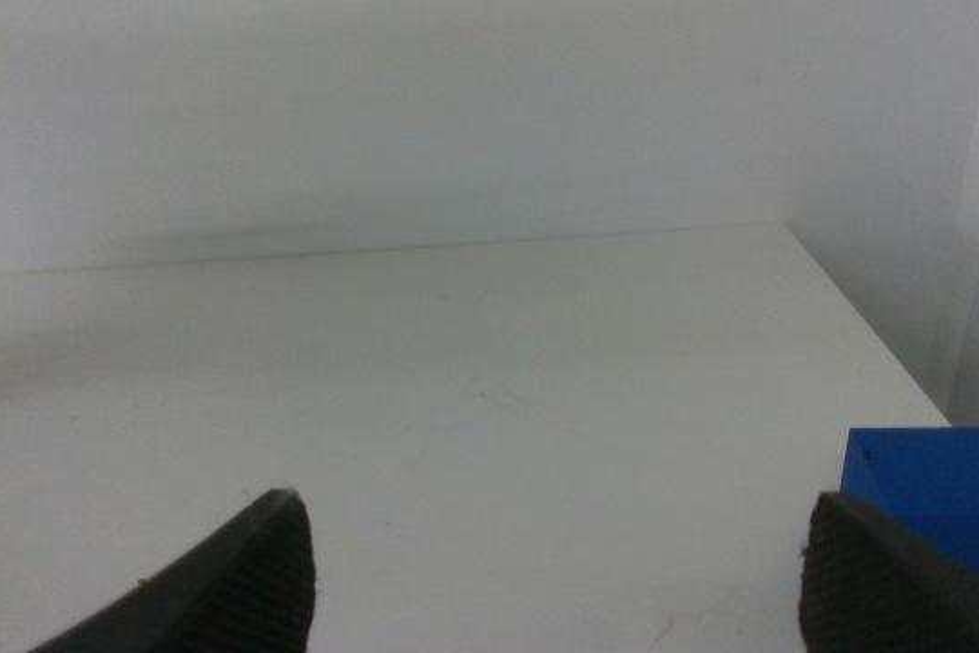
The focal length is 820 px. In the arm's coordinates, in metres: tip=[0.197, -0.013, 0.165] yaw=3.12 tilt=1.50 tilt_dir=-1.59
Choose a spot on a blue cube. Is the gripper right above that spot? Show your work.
Blue cube: pixel (940, 505)
Going straight down, the gripper lands: below the image
Error right in the image: about 0.130 m
Error up in the image: about 0.137 m
Image right, in the arm's axes = (cos(yaw), sin(yaw)) = (cos(3.12), sin(3.12)) = (-1.000, 0.022)
Image up, in the arm's axes = (-sin(yaw), cos(yaw)) = (-0.022, -1.000)
Move = error right * image right + error up * image up = 0.130 * (-1.000, 0.022) + 0.137 * (-0.022, -1.000) = (-0.133, -0.134) m
Target = tip + move = (0.197, -0.013) + (-0.133, -0.134) = (0.064, -0.147) m
Length of the move = sqrt((-0.133)^2 + (-0.134)^2) = 0.189 m
Lined up (within 0.02 m)? 0.189 >= 0.02, so no
